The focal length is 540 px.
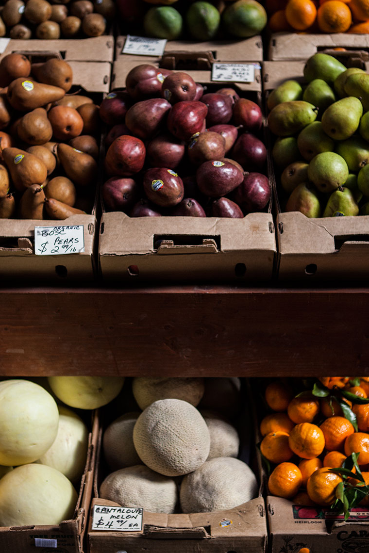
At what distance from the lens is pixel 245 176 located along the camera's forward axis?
1494 mm

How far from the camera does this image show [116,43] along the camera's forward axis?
1.89m

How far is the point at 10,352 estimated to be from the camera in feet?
5.04

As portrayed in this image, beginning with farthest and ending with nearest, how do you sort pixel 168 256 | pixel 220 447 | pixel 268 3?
pixel 268 3, pixel 220 447, pixel 168 256

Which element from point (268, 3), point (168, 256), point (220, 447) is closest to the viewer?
point (168, 256)

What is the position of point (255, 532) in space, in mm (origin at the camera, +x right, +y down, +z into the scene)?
(175, 631, 1370)

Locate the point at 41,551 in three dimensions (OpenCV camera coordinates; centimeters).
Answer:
(-36, 69, 139)

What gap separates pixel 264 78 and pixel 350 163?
479 mm

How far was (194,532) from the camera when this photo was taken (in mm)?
1361

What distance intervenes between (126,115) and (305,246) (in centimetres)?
62

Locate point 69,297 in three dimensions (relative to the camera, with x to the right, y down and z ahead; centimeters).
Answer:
(-30, 5, 142)

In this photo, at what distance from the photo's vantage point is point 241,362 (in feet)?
5.05

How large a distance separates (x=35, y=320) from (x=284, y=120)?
2.97 feet

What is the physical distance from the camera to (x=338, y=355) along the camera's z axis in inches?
59.8

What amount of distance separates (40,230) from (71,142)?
375mm

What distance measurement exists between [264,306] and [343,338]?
0.24 metres

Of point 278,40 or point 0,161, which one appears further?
point 278,40

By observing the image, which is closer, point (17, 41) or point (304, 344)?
point (304, 344)

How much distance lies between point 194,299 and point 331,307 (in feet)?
1.19

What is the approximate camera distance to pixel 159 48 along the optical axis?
1830 millimetres

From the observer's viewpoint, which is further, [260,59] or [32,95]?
[260,59]

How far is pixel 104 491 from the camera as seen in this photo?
1.51 metres

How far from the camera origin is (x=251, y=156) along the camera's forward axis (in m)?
1.54
